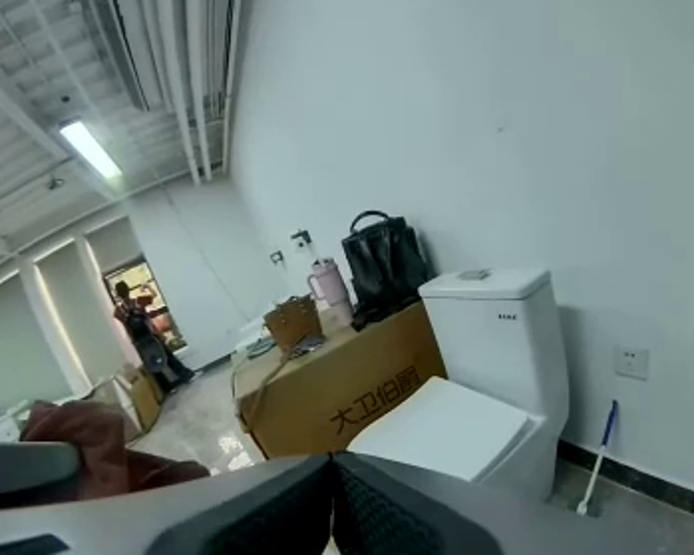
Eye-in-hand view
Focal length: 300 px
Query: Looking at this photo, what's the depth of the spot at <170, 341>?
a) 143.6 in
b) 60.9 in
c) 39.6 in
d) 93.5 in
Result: a
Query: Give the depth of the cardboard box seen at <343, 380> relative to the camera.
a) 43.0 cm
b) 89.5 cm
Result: b
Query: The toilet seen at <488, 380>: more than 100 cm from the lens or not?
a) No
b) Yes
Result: a
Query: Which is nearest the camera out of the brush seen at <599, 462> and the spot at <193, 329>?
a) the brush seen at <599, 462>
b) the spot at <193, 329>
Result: a
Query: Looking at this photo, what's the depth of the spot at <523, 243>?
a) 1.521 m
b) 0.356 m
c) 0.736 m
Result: c
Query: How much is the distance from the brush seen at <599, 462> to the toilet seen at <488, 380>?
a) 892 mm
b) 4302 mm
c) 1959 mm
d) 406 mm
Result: d
